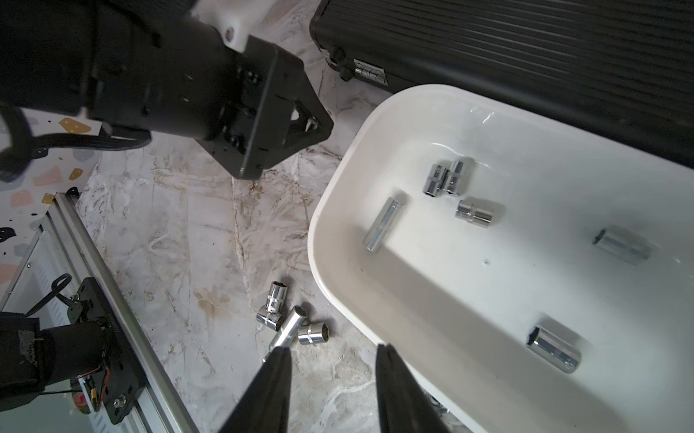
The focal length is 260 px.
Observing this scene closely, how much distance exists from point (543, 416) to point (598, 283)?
0.093 metres

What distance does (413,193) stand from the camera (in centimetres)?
24.3

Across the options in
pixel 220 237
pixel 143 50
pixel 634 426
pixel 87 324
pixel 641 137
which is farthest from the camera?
pixel 87 324

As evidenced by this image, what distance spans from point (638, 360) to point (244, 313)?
323mm

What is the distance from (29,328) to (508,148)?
1.741 feet

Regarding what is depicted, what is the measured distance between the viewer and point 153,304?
1.134 ft

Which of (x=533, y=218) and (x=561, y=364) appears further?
(x=533, y=218)

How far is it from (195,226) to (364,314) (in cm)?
26.4

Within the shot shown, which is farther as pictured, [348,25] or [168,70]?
[348,25]

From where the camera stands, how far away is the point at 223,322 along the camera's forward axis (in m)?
0.301

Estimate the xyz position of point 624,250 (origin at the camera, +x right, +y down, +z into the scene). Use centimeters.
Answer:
(18.0, 2.0, 18.1)

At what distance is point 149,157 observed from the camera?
39.1 cm

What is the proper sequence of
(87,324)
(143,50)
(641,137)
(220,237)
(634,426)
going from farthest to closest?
1. (87,324)
2. (220,237)
3. (634,426)
4. (641,137)
5. (143,50)

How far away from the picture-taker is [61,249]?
0.444 meters

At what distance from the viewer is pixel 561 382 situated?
0.628 ft

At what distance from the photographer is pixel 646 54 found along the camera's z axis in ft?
0.493

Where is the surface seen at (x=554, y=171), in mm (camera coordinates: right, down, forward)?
(142, -30, 187)

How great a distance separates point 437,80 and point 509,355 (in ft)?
0.648

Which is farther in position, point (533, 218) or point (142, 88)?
point (533, 218)

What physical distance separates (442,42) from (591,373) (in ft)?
0.769

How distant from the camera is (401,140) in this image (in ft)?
0.769

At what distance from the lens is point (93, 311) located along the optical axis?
0.372m

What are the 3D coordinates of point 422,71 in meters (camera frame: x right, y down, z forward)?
(0.056, -0.102, 0.199)
